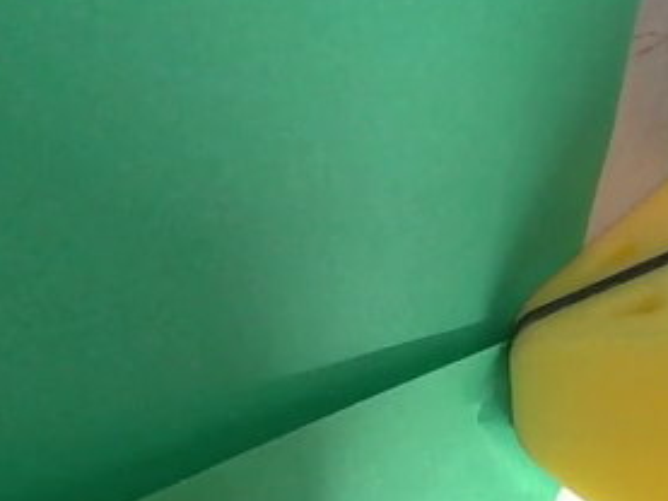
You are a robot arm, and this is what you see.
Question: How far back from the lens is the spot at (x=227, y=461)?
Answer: The spot at (x=227, y=461) sits 8.2 cm from the camera.

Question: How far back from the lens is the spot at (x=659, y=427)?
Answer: The spot at (x=659, y=427) sits 8.8 cm from the camera.

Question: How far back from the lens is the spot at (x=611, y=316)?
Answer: The spot at (x=611, y=316) sits 9.3 cm from the camera.

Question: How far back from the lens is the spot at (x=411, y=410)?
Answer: The spot at (x=411, y=410) sits 9.6 cm from the camera.

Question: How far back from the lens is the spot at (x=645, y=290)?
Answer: The spot at (x=645, y=290) sits 9.4 cm from the camera.

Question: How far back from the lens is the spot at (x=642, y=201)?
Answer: The spot at (x=642, y=201) sits 11.4 cm from the camera.

